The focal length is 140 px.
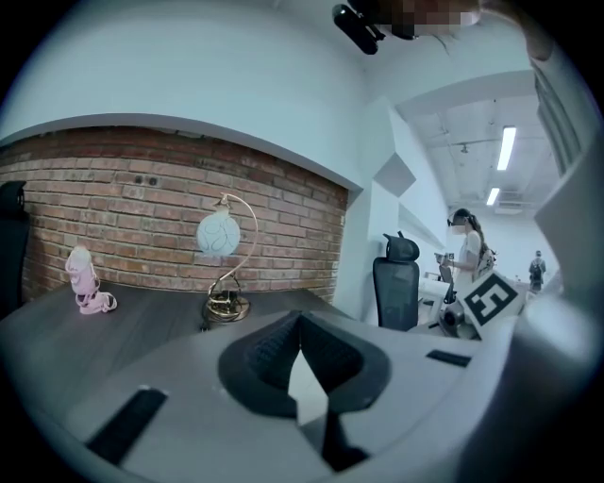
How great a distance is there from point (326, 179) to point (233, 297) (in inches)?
31.64

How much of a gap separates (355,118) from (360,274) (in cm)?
106.2

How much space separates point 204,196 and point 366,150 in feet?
3.23

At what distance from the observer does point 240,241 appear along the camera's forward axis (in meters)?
0.61

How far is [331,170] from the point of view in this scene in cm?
68.2

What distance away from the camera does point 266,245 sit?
2.232ft

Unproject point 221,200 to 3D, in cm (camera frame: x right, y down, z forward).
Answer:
(-24.6, -12.8, 39.7)

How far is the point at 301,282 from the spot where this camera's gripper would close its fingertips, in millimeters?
719

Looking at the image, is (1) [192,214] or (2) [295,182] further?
(2) [295,182]

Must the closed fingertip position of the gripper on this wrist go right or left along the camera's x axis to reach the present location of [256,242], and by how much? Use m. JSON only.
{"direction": "left", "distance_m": 0.219}

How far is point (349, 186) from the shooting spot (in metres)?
0.83

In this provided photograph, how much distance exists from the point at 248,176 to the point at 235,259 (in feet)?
1.27

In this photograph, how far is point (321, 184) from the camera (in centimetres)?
82.3

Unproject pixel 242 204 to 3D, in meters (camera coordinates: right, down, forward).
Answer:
(-0.265, -0.169, 0.603)

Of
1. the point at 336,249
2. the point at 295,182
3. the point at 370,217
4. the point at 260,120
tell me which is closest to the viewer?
the point at 260,120

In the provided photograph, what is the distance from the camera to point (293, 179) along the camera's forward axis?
0.72 meters

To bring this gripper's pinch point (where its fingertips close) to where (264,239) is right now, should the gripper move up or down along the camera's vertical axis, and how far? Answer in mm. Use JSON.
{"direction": "up", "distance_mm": 66}

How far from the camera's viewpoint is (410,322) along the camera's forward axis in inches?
27.99

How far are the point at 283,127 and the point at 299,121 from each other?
11.1 cm

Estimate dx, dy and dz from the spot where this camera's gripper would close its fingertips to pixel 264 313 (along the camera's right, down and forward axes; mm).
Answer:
(-141, 213, 372)

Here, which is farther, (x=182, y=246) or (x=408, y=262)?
(x=408, y=262)

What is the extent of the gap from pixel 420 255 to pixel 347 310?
226.8 cm

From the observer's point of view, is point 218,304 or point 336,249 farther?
point 336,249

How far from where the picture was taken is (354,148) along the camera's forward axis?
30.47 inches

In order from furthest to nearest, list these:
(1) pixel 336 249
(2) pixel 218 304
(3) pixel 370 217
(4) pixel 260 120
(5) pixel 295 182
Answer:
(1) pixel 336 249
(3) pixel 370 217
(5) pixel 295 182
(4) pixel 260 120
(2) pixel 218 304

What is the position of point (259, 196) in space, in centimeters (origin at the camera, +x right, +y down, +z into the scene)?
(-19.8, -21.3, 64.0)

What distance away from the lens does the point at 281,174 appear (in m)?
0.69
